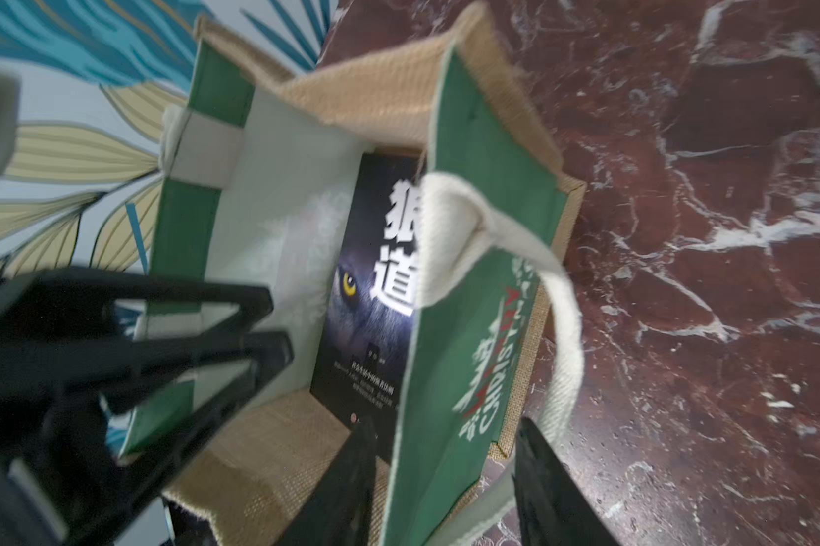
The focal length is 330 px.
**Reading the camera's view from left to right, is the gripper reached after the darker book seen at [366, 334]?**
yes

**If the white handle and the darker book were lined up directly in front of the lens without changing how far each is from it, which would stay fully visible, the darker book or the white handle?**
the white handle

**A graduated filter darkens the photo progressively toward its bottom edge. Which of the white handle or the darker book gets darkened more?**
the darker book

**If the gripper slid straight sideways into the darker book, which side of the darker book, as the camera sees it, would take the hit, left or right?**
right

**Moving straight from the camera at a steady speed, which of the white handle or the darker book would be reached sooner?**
the white handle

